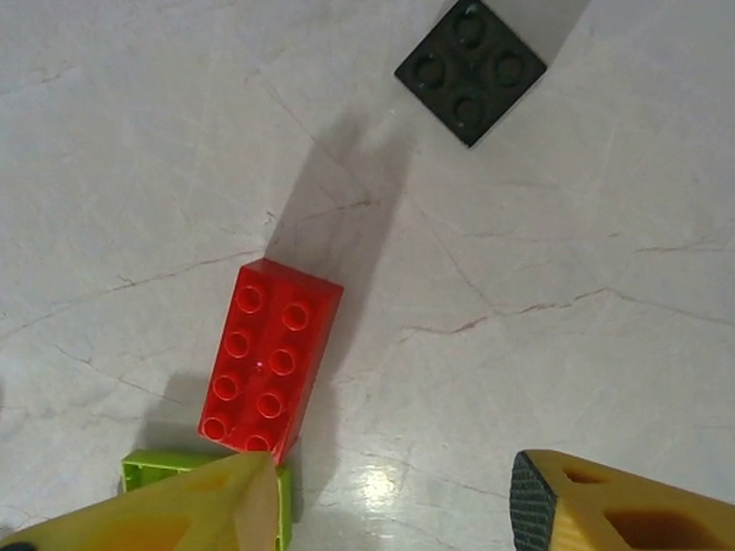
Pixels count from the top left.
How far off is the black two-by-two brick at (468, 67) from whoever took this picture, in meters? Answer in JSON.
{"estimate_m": 0.161}
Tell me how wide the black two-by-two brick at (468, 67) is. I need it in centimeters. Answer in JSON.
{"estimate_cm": 3.1}
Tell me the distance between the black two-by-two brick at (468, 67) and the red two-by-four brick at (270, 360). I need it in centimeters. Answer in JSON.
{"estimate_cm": 10.8}
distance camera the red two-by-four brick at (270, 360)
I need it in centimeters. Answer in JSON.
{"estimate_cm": 18.4}
